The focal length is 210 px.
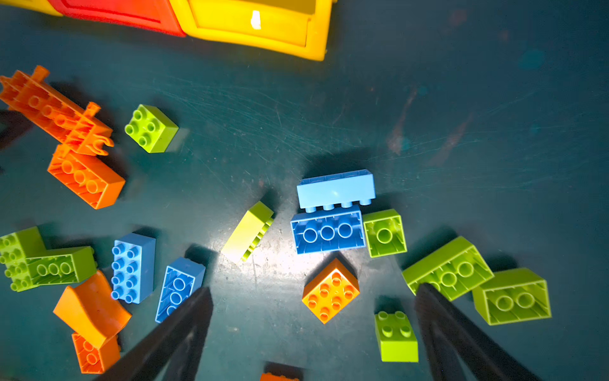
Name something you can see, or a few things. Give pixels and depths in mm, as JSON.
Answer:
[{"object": "orange square brick", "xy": [330, 290], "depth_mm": 203}, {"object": "small green brick", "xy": [395, 337], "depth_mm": 194}]

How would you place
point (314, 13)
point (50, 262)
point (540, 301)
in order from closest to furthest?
point (314, 13)
point (540, 301)
point (50, 262)

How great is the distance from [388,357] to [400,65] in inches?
9.60

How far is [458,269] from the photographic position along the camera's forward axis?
0.607 feet

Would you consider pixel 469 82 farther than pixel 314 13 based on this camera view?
Yes

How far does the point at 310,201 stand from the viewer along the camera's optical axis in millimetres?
183

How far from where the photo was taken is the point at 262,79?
0.671 ft

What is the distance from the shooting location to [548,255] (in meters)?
0.195

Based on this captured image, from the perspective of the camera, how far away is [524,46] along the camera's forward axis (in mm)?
177

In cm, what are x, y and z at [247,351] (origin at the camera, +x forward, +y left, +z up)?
(24.5, 6.7, -18.8)

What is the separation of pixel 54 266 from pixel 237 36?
31.1 centimetres

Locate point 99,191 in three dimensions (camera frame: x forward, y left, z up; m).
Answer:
(0.222, 0.214, -0.015)

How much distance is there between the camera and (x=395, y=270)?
21.3 cm

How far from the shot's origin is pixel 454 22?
0.593 ft

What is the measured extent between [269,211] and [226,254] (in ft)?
0.172

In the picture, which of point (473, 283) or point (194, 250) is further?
point (194, 250)

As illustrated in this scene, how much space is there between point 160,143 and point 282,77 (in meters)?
0.134

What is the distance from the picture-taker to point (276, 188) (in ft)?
0.710
